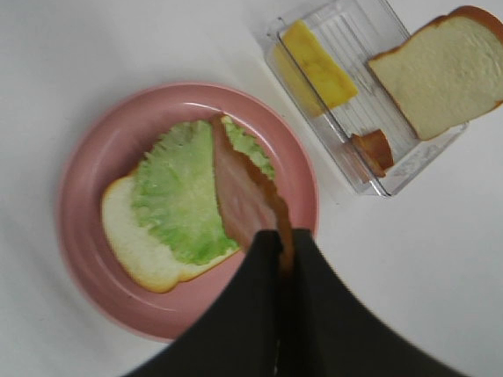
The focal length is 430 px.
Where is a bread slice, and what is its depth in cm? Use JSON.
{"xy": [462, 65], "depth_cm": 39.3}
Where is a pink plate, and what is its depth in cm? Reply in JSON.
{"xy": [126, 133], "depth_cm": 36.0}
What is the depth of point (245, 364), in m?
0.06
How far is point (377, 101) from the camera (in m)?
0.47
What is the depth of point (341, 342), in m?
0.07
